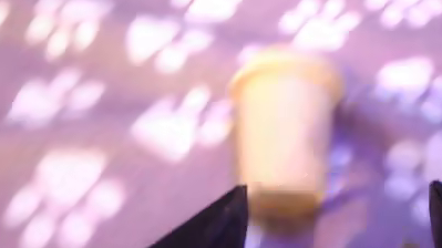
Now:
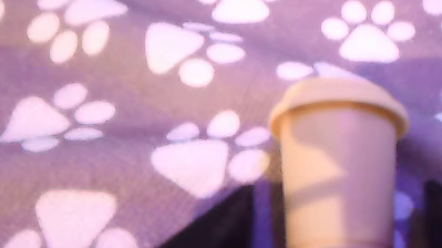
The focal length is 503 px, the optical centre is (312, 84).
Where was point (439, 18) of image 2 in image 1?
[379, 10]
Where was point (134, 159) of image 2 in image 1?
[119, 129]
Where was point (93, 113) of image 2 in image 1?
[85, 93]
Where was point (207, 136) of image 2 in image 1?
[180, 109]
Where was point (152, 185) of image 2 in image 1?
[135, 146]
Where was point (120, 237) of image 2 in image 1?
[107, 191]
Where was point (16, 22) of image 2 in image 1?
[16, 24]
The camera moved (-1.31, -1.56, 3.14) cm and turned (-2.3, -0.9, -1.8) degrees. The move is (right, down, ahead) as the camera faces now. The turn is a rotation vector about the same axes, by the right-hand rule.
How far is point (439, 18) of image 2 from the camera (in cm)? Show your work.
Match in image 1: (379, 10)
Lens distortion: small
With the camera's turn undone = (379, 10) rotated by (2.3, 0.9, 1.8) degrees = (390, -9)
Disparity in x = 390 − 439 = -49 px
Pixels from centre = 390 − 312 = 78 px
Depth = (focal length × move right − pixels from centre × move ahead) / disparity = (503 × (-1.31) − 78 × 3.14) / (-49) = (-658.93 − 244.92) / (-49) = -903.85 / (-49) = 18.4 cm
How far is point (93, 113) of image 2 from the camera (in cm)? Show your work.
Match in image 1: (85, 93)
Lens distortion: small
With the camera's turn undone = (85, 93) rotated by (2.3, 0.9, 1.8) degrees = (95, 66)
Disparity in y = 66 − 113 = -47 px
Pixels from centre = 66 − 84 = -18 px
Depth = (focal length × move down − pixels from centre × move ahead) / disparity = (503 × (-1.56) − (-18) × 3.14) / (-47) = (-784.68 − (-56.52)) / (-47) = -728.16 / (-47) = 15.5 cm
